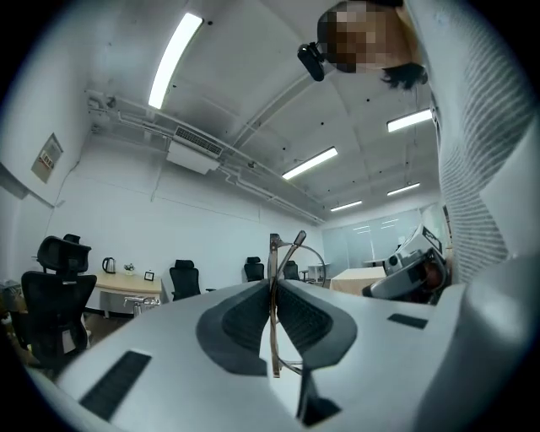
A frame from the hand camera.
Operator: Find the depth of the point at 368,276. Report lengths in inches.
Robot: approx. 59.4 in
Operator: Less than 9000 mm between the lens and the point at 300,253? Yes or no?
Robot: yes
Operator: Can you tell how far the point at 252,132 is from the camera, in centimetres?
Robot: approx. 227.3 cm
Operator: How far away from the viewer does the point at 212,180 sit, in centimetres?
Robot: approx. 280.8 cm
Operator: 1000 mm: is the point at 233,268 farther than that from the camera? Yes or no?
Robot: yes
